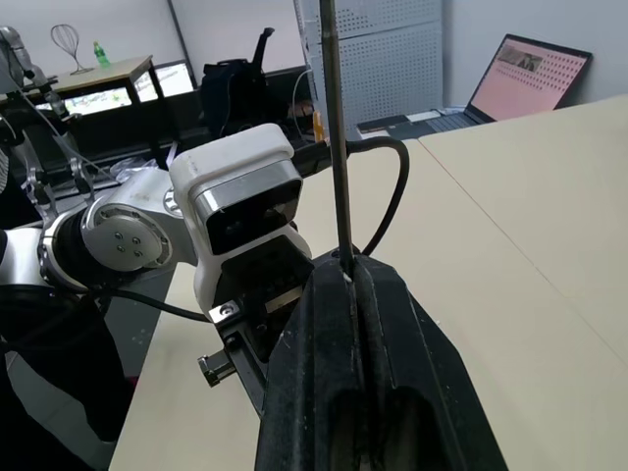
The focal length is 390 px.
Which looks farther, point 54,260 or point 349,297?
point 54,260

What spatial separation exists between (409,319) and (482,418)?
0.02m

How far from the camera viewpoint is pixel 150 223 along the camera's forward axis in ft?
0.83

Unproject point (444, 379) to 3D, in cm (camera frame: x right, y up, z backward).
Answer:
(2.2, -2.4, -6.3)

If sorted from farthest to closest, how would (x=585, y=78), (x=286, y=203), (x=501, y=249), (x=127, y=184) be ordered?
(x=585, y=78), (x=501, y=249), (x=127, y=184), (x=286, y=203)

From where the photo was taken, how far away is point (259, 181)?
0.15 meters

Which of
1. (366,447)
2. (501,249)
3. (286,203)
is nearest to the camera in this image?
(366,447)

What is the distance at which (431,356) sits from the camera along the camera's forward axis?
6.5 cm

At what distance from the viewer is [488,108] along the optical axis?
1071mm

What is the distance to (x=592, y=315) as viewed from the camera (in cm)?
33.0

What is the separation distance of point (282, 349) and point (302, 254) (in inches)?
4.95

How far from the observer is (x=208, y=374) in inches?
7.31

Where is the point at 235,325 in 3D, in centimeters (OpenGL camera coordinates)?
(-3.5, -4.2, -18.0)

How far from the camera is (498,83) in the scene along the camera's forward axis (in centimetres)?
104.2

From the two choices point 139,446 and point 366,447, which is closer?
point 366,447

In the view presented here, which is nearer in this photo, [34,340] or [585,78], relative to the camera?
[34,340]

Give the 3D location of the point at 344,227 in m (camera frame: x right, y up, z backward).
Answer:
(0.009, 0.002, -0.093)

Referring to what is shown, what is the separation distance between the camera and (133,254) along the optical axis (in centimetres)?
27.0

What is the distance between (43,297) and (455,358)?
328 millimetres

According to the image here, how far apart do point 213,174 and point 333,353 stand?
0.11 metres

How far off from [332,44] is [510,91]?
1104 mm

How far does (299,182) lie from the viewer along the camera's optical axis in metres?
0.15
